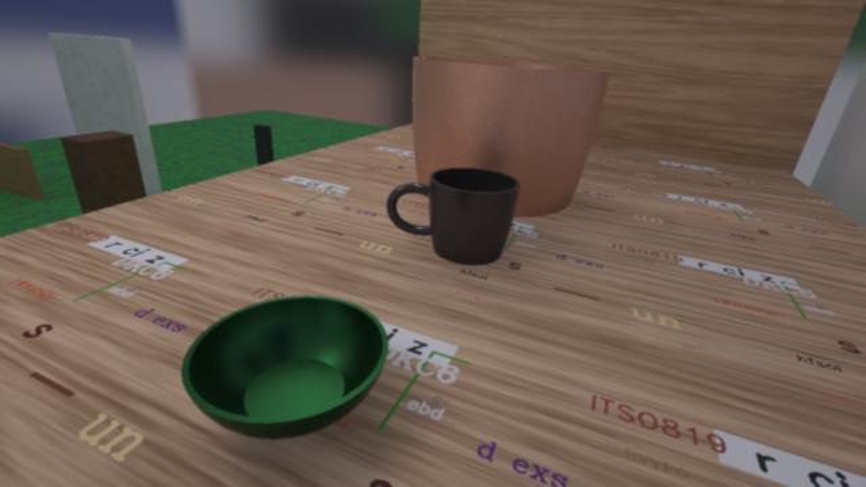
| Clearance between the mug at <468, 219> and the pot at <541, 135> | 5 centimeters |
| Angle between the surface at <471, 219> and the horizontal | 86° |
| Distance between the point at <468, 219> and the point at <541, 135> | 16 centimeters |
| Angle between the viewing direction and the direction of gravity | 65° |
